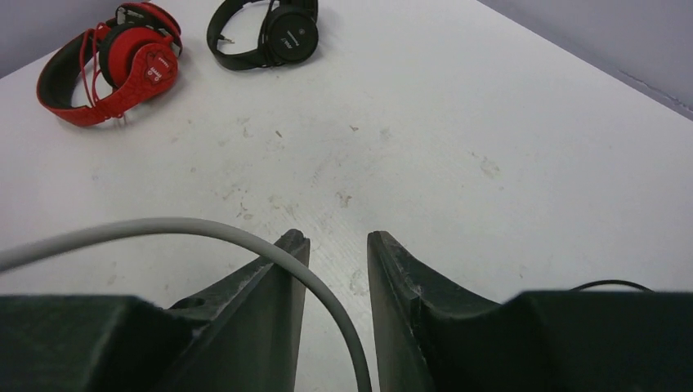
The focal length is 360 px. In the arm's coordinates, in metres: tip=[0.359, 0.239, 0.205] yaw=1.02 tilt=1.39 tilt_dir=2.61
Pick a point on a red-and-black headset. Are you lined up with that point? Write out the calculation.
Red-and-black headset: pixel (136, 42)
Spot straight below the gripper: (362, 323)
Gap right in the picture ≈ -0.259 m
Gap up in the picture ≈ 0.311 m
Picture right, in the arm's axes = (cos(yaw), sin(yaw)) = (cos(1.02), sin(1.02)) = (0.523, 0.852)
Picture up, in the arm's axes = (-sin(yaw), cos(yaw)) = (-0.852, 0.523)
Move = gap right × picture right + gap up × picture up = -0.259 × (0.523, 0.852) + 0.311 × (-0.852, 0.523) = (-0.400, -0.058) m
Target = tip + move = (0.359, 0.239) + (-0.400, -0.058) = (-0.041, 0.181) m
Distance to move = √((-0.400)² + (-0.058)²) = 0.404 m
Lined up (within 0.02 m)? 0.404 ≥ 0.02, so no
